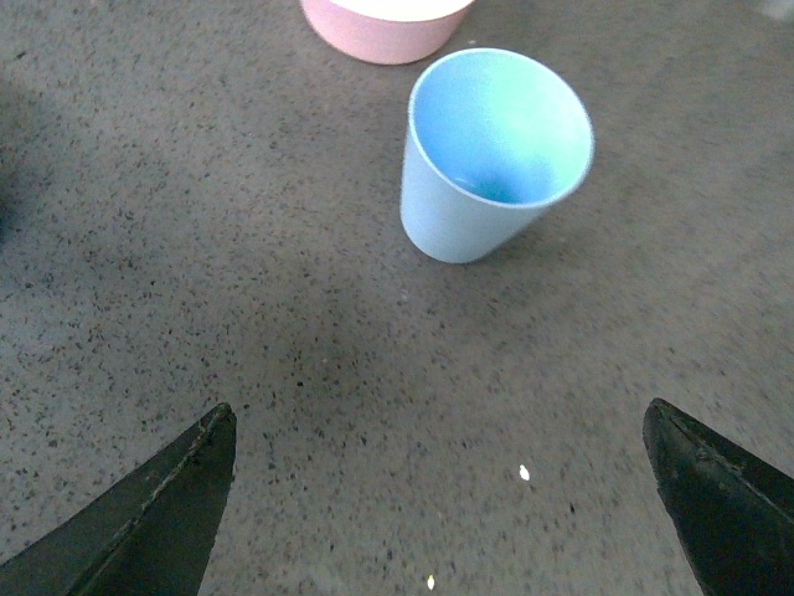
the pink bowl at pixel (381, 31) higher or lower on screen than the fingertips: Higher.
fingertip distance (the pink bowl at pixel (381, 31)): 24cm.
